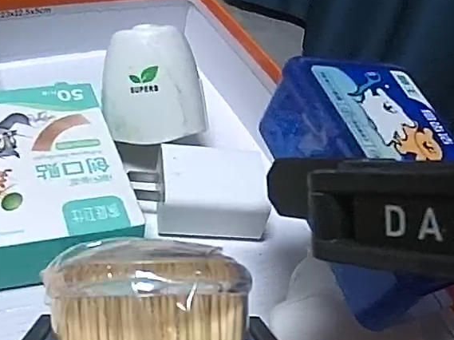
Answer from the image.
Q1. Is the width of the white cup-shaped holder at (155, 85) shorter than 70 millimetres?
A1. Yes.

Q2. In the picture, would the white charger block at (211, 189) be moved right or left to get to the green bandage box at (47, 181)?
A2. left

Q3. The white cup-shaped holder at (155, 85) won't move. To reach it, does the green bandage box at (47, 181) go up or down in the image?
A3. up

Q4. The white charger block at (211, 189) won't move. To reach it, does the orange-rimmed white box at (238, 33) go up or down in the image?
A4. down

Q5. Move the white cup-shaped holder at (155, 85), not the camera: which way, horizontally, gets it centred in the image?
A5. right

Q6. With the orange-rimmed white box at (238, 33) as the goal, is the required motion of the green bandage box at (47, 181) to the left or to the right in the image?
A6. right

